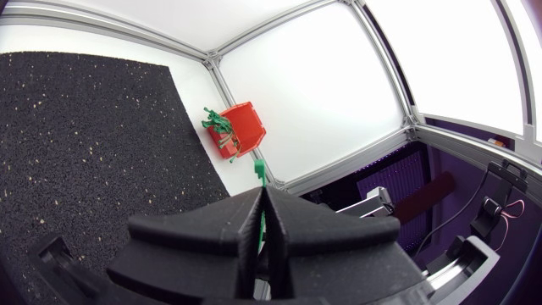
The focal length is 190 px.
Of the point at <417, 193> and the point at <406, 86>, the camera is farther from the point at <417, 193>.
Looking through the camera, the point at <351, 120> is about 31.6 in away.
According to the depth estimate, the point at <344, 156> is 33.0 in from the camera.
